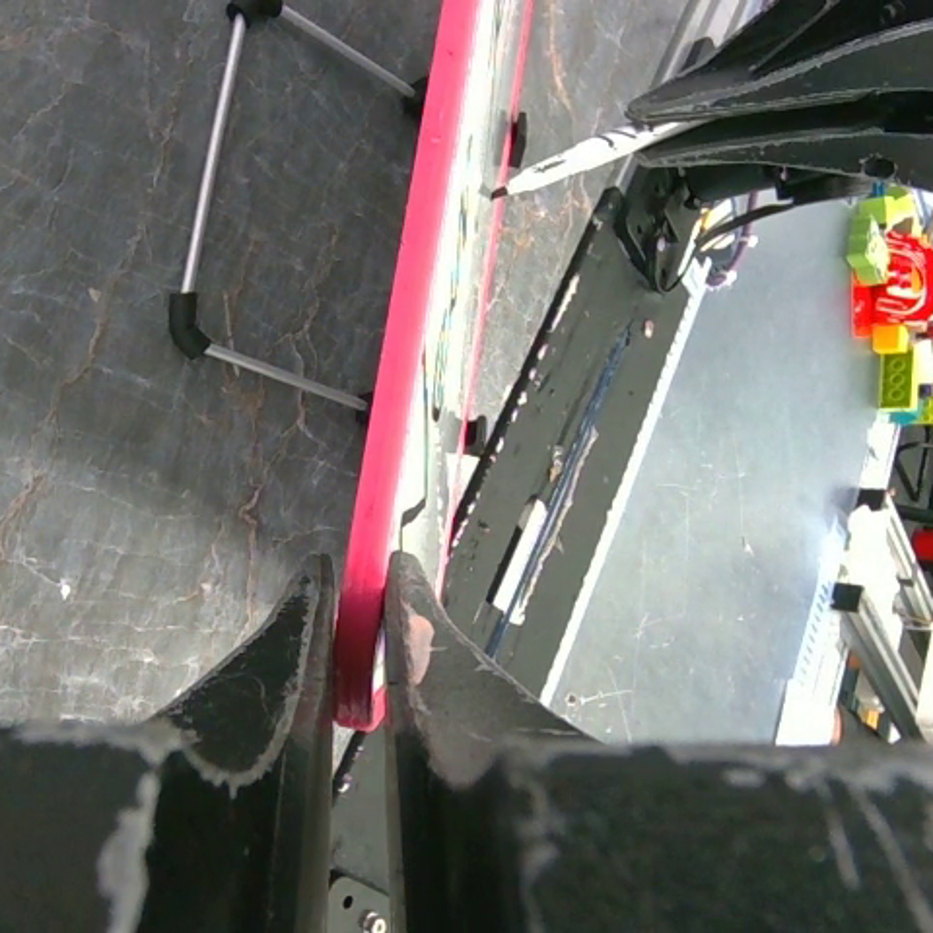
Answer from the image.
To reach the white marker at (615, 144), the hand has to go right.
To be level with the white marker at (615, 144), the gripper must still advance one hundred ninety-nine millimetres.
